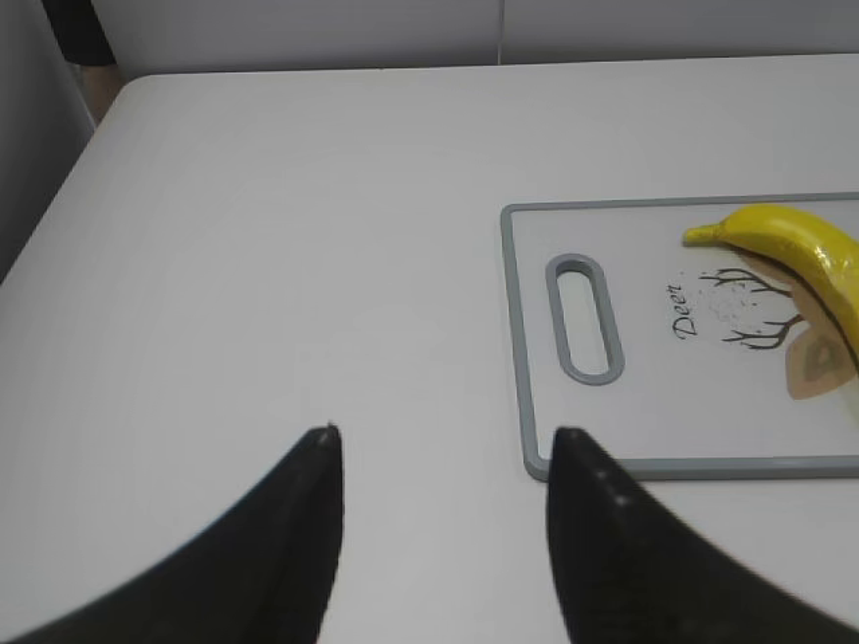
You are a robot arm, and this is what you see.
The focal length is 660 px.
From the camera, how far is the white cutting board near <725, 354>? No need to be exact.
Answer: Maybe 41cm.
